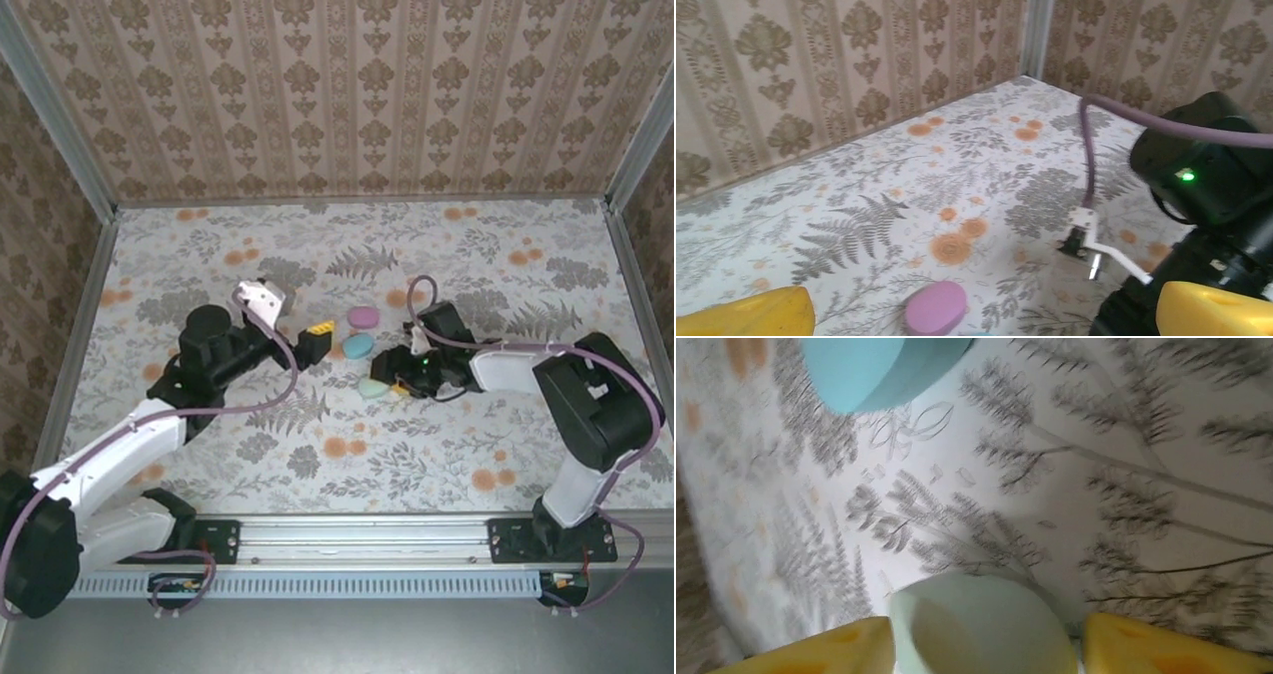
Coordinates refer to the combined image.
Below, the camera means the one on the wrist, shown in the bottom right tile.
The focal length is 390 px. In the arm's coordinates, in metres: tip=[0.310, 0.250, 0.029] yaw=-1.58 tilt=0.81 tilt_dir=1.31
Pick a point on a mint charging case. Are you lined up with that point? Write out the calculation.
Mint charging case: pixel (982, 665)
Spot straight below the gripper: (989, 633)
Error right in the image ≈ 0.006 m
Error up in the image ≈ -0.001 m
Image right, in the arm's axes = (cos(yaw), sin(yaw)) = (cos(-1.58), sin(-1.58)) = (-0.009, -1.000)
Image up, in the arm's axes = (-sin(yaw), cos(yaw)) = (1.000, -0.009)
Move = error right × image right + error up × image up = 0.006 × (-0.009, -1.000) + (-0.001) × (1.000, -0.009) = (-0.001, -0.006) m
Goal = tip + move = (0.310, 0.250) + (-0.001, -0.006) = (0.309, 0.244) m
Length of the move = √((-0.001)² + (-0.006)²) = 0.006 m
Lined up (within 0.02 m)? 0.006 < 0.02, so yes
